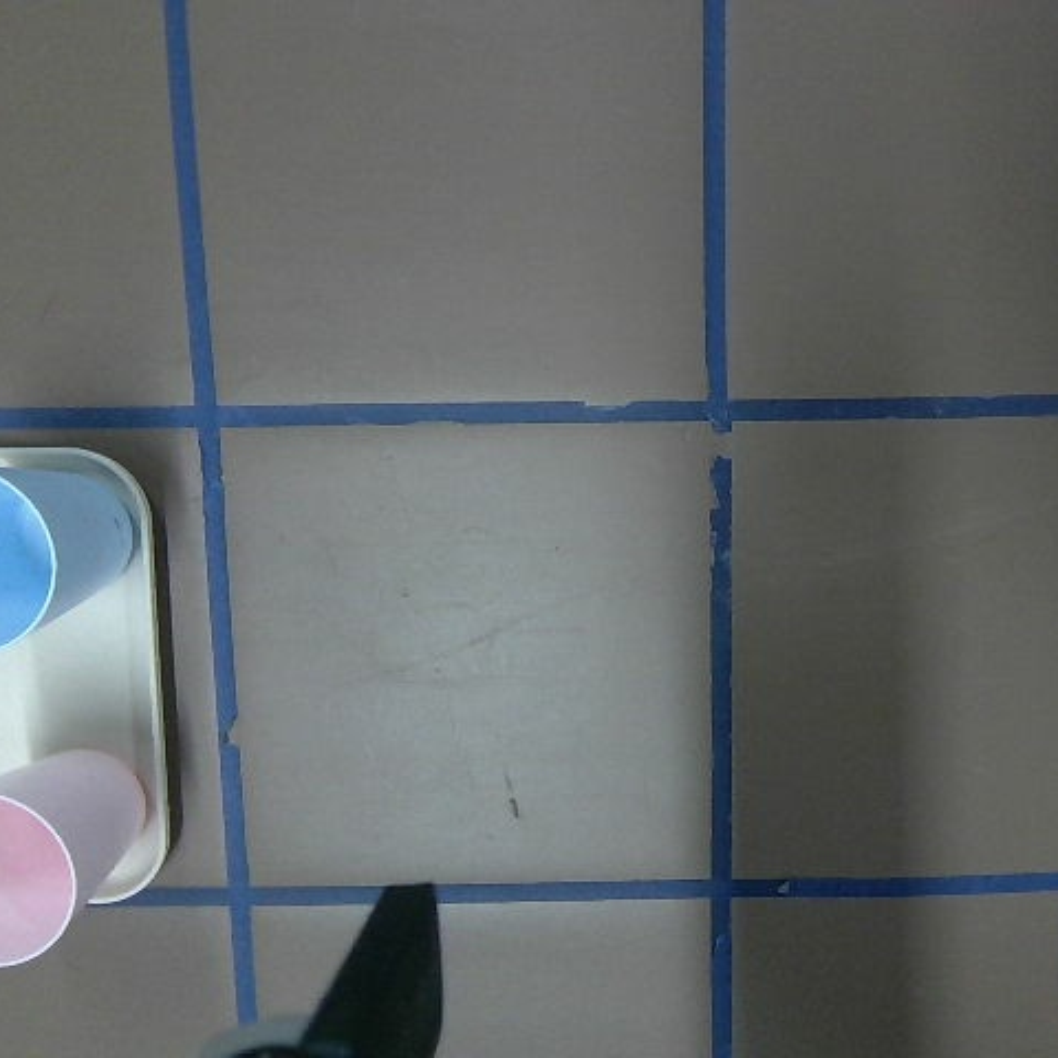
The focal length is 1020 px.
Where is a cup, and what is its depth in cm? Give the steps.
Position in the image: (31, 882)
Opposite edges: (50, 757), (50, 946)
Apparent span = 946 - 757 = 189 px
Physical span ≈ 8.5 cm
Distance = focal length * physical span / apparent span = 1020 * 8.5 / 189 = 45.9 cm
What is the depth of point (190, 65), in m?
0.457
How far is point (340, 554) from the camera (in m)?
0.488
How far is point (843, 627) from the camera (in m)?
0.496
